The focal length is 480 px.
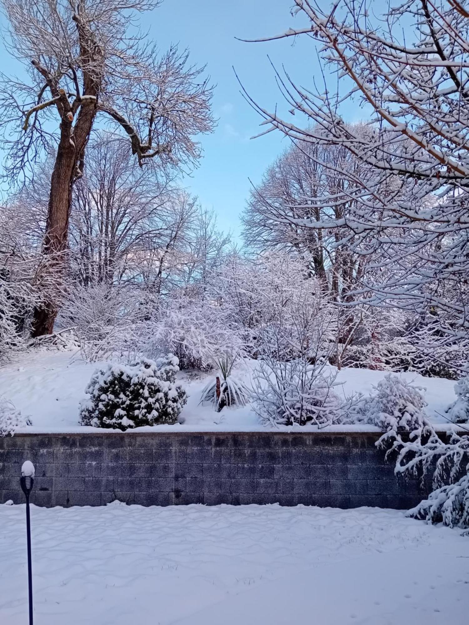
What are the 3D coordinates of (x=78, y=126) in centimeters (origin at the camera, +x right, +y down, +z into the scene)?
(-407, -486, 1259)

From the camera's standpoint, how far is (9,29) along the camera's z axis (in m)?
11.1

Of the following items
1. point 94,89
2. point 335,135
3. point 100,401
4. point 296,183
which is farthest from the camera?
point 296,183

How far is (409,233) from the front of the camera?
11.6 ft

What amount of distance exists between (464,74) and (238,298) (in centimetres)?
962

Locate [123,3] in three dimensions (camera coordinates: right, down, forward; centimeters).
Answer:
(-262, -732, 1143)

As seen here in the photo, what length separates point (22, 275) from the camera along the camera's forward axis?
10.5 m

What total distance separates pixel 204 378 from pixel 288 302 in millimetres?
3755

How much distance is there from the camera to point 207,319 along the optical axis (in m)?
9.80

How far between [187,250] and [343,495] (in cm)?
1449

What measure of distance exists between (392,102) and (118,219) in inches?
661

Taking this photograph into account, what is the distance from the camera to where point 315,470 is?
21.1 ft

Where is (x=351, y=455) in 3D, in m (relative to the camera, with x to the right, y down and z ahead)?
(1.55, 1.90, 6.42)

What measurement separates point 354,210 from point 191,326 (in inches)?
253

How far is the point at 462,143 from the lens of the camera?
2369mm

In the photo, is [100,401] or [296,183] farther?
[296,183]

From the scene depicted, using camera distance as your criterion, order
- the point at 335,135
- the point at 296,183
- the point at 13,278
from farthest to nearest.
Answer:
1. the point at 296,183
2. the point at 13,278
3. the point at 335,135

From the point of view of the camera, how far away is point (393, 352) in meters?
13.2

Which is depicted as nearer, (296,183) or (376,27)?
(376,27)

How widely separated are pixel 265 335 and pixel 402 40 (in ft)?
17.5

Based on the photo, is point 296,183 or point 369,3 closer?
point 369,3

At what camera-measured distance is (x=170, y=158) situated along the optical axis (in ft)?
43.0

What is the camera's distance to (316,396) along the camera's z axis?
6863 mm
